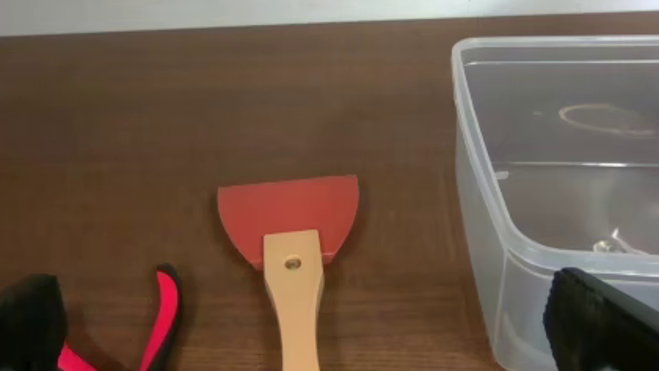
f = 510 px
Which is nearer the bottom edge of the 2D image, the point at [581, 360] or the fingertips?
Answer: The point at [581, 360] is closer to the bottom edge than the fingertips.
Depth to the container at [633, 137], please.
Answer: 344 millimeters from the camera.
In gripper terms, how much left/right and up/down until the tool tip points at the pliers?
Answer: Move 116 millimeters to the left and 152 millimeters down.
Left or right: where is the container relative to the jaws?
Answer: Right, that's it.
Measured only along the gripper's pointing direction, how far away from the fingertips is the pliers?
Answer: 101 millimeters along the approach axis.
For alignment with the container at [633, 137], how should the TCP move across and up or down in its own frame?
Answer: In the gripper's own frame, pointing the fingers straight at the container at [633, 137] calls for a shift of 221 millimeters to the right and 91 millimeters down.
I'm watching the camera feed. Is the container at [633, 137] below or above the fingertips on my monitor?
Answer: In the 2D image, the container at [633, 137] is above the fingertips.
